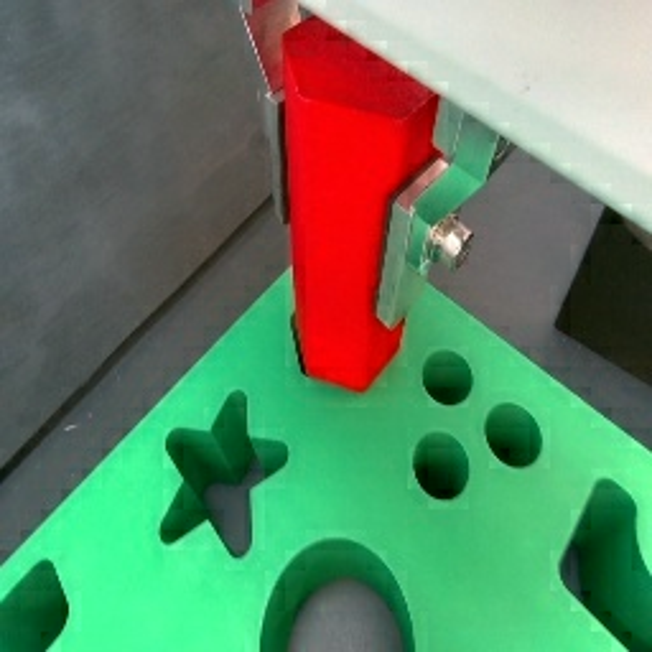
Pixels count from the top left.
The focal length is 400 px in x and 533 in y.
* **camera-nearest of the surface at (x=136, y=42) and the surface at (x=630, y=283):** The surface at (x=630, y=283)
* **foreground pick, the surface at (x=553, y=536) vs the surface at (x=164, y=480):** The surface at (x=553, y=536)
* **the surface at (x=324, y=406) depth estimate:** 7 inches
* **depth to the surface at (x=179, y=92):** 11 inches
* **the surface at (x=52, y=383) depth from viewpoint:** 10 inches
